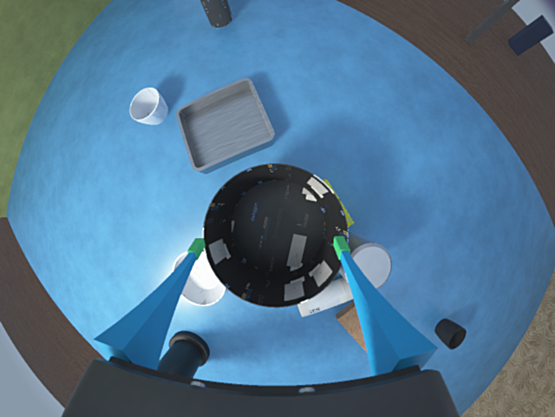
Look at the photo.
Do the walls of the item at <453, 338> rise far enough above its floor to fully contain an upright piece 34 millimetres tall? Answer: yes
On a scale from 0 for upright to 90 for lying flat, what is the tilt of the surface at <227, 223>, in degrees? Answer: 3
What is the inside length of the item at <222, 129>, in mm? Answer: 136
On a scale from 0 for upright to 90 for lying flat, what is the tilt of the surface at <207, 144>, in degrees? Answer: 90
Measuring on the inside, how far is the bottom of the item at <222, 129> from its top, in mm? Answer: 30
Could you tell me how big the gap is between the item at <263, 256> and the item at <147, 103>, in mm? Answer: 218
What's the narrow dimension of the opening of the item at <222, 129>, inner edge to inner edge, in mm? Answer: 118
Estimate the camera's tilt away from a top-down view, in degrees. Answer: 2
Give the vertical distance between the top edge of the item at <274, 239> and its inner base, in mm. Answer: 127
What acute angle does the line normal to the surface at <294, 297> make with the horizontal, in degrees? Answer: 1
